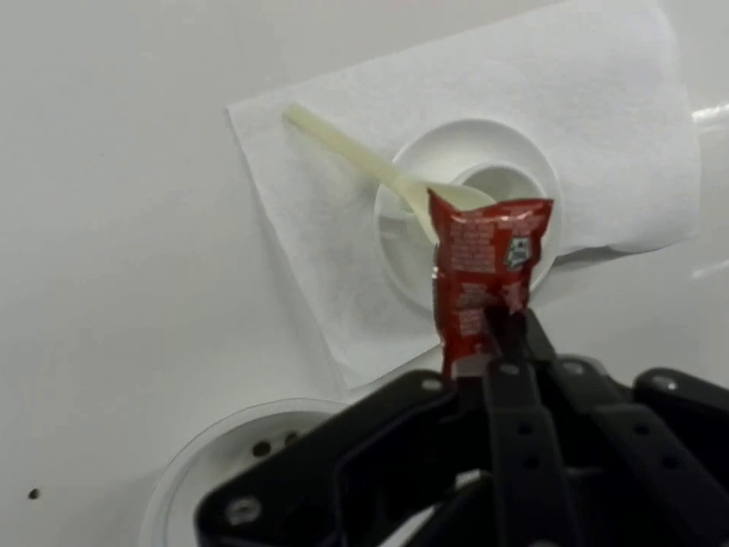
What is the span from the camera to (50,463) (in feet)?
1.092

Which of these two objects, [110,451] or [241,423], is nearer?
[241,423]

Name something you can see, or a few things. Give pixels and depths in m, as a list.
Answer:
- ceramic plate (446, 140): 0.325 m
- pale spoon (351, 150): 0.322 m
- red sachet (480, 262): 0.148 m
- white napkin (620, 105): 0.353 m
- white mug (503, 180): 0.320 m

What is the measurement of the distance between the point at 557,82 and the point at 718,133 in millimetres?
130

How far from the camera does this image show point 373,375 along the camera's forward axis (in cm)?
34.1

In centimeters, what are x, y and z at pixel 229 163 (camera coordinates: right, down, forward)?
(-7.6, -6.2, 32.4)

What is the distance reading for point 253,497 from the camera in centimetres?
9.0

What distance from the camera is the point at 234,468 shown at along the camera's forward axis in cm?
34.9

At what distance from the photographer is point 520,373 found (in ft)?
0.408

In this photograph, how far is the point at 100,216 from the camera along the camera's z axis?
31.8 cm

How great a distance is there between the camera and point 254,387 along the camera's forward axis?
34.5cm

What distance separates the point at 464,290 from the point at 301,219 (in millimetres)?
194

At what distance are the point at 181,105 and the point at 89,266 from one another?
4.00 inches

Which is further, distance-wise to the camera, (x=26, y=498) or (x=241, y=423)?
(x=26, y=498)

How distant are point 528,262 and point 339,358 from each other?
0.205 m

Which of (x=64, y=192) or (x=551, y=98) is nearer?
(x=64, y=192)

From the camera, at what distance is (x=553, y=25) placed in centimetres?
34.0

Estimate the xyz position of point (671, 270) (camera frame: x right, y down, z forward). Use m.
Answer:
(0.220, -0.002, 0.383)
